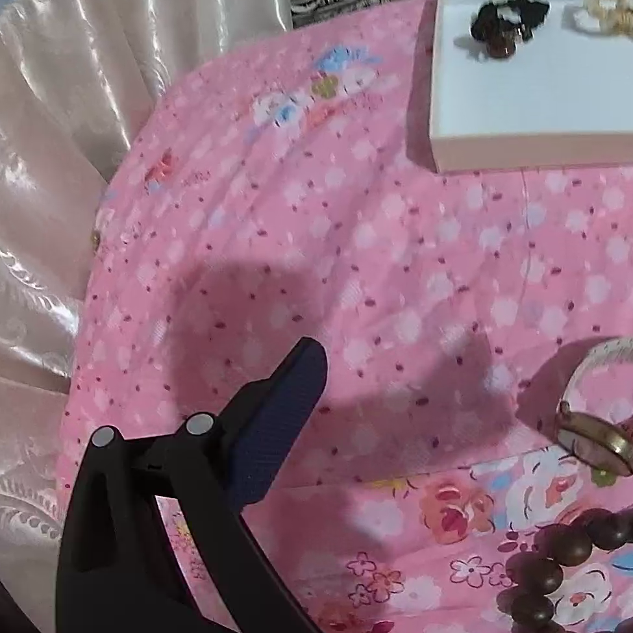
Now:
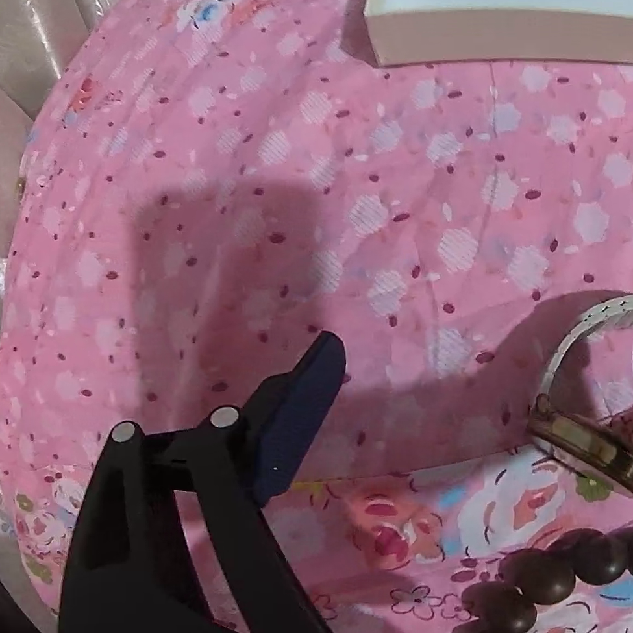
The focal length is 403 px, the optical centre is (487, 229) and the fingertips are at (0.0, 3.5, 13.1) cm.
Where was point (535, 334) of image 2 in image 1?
[559, 368]
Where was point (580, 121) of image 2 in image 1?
[589, 214]
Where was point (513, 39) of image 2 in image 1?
[539, 153]
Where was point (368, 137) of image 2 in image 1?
[434, 229]
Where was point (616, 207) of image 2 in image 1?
[616, 277]
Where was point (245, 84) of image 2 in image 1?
[329, 181]
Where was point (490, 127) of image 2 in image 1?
[524, 222]
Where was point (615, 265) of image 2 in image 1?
[615, 319]
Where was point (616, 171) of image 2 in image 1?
[616, 250]
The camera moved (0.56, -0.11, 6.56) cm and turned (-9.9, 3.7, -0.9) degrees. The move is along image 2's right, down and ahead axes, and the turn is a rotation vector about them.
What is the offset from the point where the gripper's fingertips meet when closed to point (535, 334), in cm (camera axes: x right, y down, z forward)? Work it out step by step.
In image 1: (559, 368)
Lens distortion: too large to triangulate
Estimated depth ≈ 13.7 cm
Right of the camera = (x − centre x) × depth ÷ focal length = (535 − 487) × 13.7 ÷ 403 = 1.6 cm
Down from the camera = (y − centre y) × depth ÷ focal length = (334 − 229) × 13.7 ÷ 403 = 3.6 cm
Offset = (right, down, depth) − fingertips = (1.6, 3.6, 13.7) − (0.0, 3.5, 13.1) = (1.6, 0.1, 0.6) cm
Would the fingertips close on that exact spot? maybe
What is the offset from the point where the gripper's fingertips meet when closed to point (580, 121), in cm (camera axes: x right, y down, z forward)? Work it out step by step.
In image 1: (589, 214)
Lens distortion: too large to triangulate
Estimated depth ≈ 17.2 cm
Right of the camera ≈ 4.1 cm
Down from the camera ≈ -4.8 cm
Offset = (right, down, depth) − fingertips = (4.1, -4.8, 17.2) − (0.0, 3.5, 13.1) = (4.1, -8.3, 4.1) cm
Would the fingertips close on that exact spot? no
